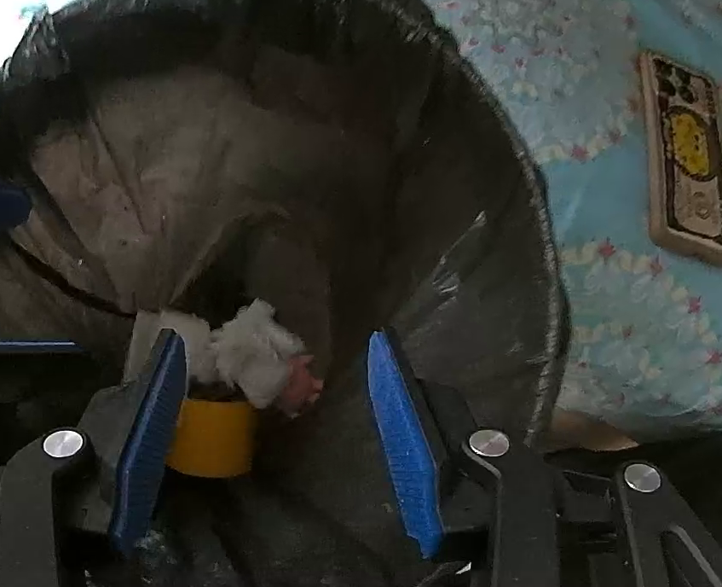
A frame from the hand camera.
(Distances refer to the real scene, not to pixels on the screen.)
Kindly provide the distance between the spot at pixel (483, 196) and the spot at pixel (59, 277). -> approx. 18.8 cm
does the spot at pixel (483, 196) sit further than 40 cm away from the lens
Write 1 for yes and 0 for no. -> 0
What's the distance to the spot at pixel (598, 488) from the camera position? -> approx. 7.7 cm
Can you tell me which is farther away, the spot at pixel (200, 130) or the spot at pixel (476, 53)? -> the spot at pixel (476, 53)
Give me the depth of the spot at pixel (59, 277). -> approx. 21.4 cm
